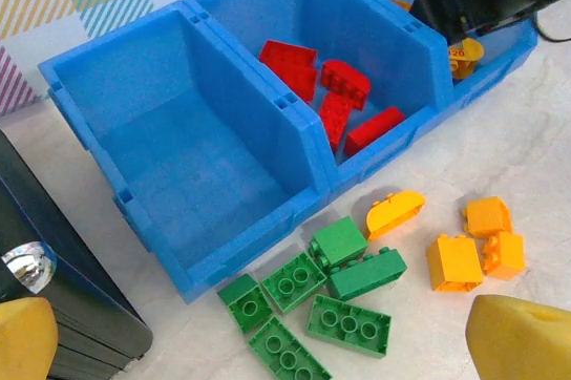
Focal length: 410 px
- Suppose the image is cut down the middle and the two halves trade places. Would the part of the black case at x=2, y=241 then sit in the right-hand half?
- Yes
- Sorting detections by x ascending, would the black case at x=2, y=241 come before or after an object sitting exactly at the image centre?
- Before
